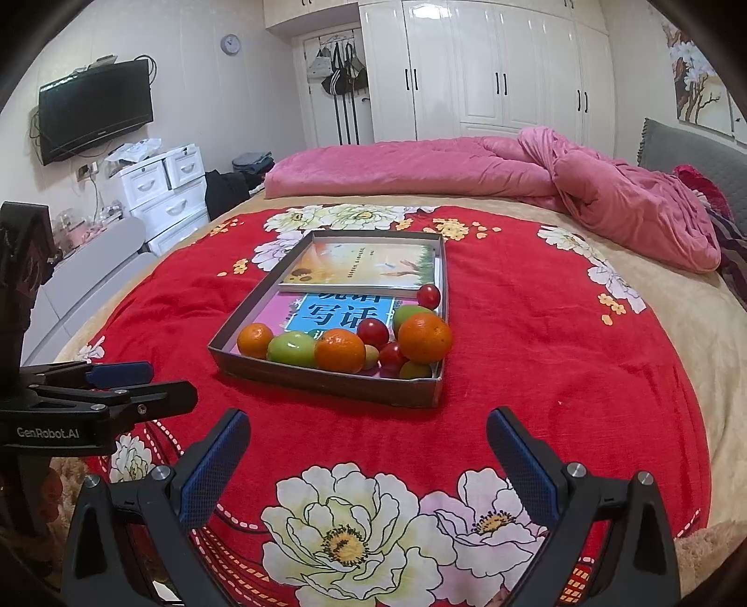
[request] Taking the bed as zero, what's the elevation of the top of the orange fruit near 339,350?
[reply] Its top is 0.047 m up.
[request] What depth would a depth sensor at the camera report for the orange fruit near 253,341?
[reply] Around 0.262 m.
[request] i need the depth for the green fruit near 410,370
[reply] 0.227 m, roughly.
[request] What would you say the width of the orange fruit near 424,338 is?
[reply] Approximately 0.041 m.
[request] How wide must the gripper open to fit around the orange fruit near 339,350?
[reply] Just about 0.042 m.
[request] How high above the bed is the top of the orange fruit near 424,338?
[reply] It reaches 0.058 m.
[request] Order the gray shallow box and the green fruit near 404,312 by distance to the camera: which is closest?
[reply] It's the gray shallow box.
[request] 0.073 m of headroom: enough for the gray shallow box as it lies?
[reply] yes
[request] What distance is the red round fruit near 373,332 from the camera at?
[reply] It's about 0.264 m away.
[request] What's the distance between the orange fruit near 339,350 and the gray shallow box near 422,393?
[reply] Best guess: 0.074 m.
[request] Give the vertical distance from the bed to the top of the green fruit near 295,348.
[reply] Its top is 0.040 m up.
